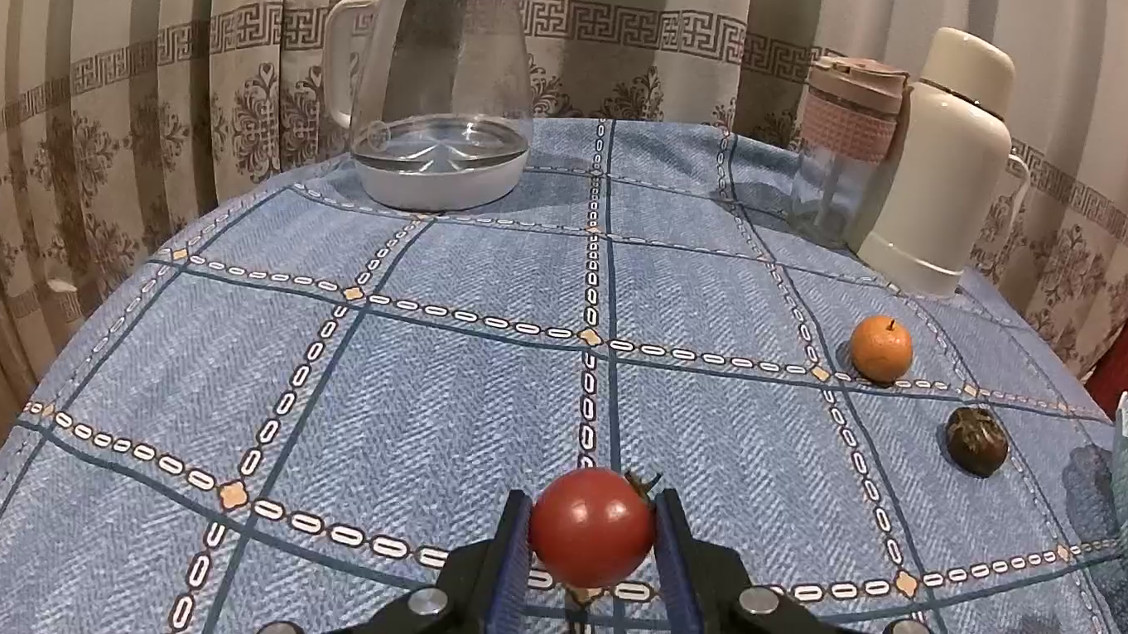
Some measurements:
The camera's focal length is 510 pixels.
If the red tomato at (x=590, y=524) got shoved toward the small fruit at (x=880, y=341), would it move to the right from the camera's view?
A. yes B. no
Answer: A
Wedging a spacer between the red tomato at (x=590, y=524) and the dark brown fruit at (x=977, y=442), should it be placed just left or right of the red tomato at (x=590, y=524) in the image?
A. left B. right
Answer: B
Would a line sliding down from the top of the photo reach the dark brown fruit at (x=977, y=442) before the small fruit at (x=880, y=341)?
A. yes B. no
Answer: B
